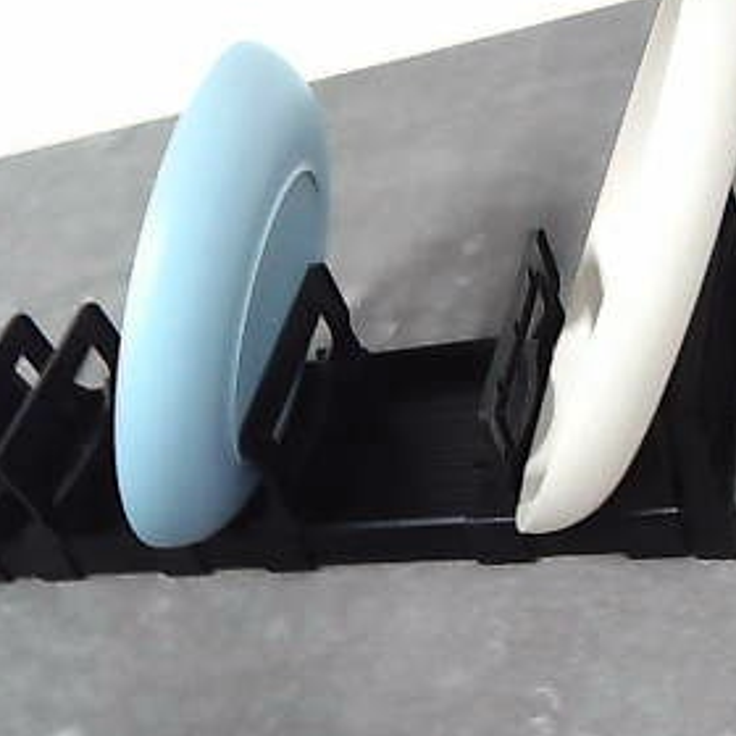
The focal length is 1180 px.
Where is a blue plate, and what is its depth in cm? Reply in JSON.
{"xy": [219, 285], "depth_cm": 39.2}
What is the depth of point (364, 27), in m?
0.77
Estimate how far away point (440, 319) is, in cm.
58.8
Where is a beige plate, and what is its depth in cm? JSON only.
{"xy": [655, 237], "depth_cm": 31.0}
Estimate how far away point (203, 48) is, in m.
0.81
